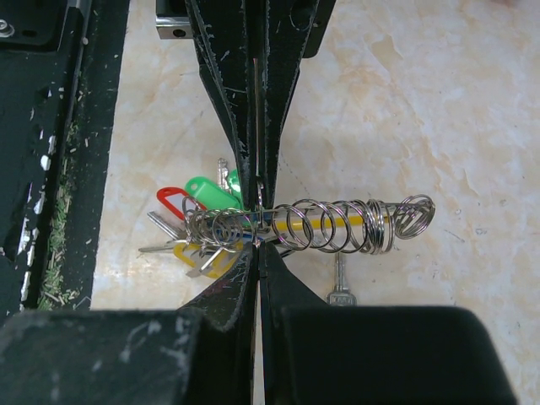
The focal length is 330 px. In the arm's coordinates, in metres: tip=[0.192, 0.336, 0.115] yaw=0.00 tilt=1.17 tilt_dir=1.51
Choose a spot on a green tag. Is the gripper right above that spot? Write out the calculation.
Green tag: at (207, 190)
Going straight down, the gripper lands at: (242, 271)
Gap right in the picture ≈ -0.030 m
Gap up in the picture ≈ 0.062 m
Picture right, in the arm's axes = (cos(yaw), sin(yaw)) = (cos(0.00), sin(0.00)) = (1.000, 0.000)
Picture up, in the arm's axes = (-sin(yaw), cos(yaw)) = (0.000, 1.000)
Move = gap right × picture right + gap up × picture up = -0.030 × (1.000, 0.000) + 0.062 × (0.000, 1.000) = (-0.030, 0.062) m
Target = tip + move = (0.192, 0.336) + (-0.030, 0.062) = (0.162, 0.398) m
Distance to move = √((-0.030)² + 0.062²) = 0.069 m
Lined up (within 0.02 m)? 0.069 ≥ 0.02, so no
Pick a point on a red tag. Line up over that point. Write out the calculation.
Red tag: at (173, 200)
Going straight down, the gripper lands at: (242, 271)
Gap right in the picture ≈ -0.055 m
Gap up in the picture ≈ 0.053 m
Picture right, in the arm's axes = (cos(yaw), sin(yaw)) = (cos(0.00), sin(0.00)) = (1.000, 0.000)
Picture up, in the arm's axes = (-sin(yaw), cos(yaw)) = (0.000, 1.000)
Move = gap right × picture right + gap up × picture up = -0.055 × (1.000, 0.000) + 0.053 × (0.000, 1.000) = (-0.055, 0.053) m
Target = tip + move = (0.192, 0.336) + (-0.055, 0.053) = (0.137, 0.389) m
Distance to move = √((-0.055)² + 0.053²) = 0.076 m
Lined up already (within 0.02 m)? 0.076 ≥ 0.02, so no
